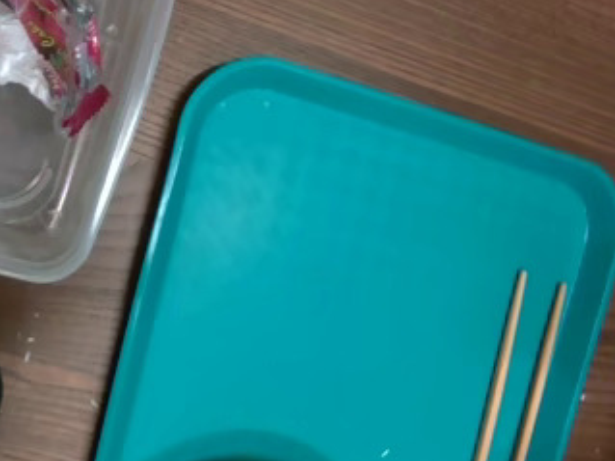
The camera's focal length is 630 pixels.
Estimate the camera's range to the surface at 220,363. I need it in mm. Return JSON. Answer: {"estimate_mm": 358}
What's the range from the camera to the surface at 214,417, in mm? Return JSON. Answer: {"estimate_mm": 358}
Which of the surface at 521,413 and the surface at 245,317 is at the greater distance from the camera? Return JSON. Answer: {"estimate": "surface at 521,413"}
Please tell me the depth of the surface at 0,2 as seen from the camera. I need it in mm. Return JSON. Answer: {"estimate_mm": 276}
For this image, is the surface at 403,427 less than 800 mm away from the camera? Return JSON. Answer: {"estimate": true}
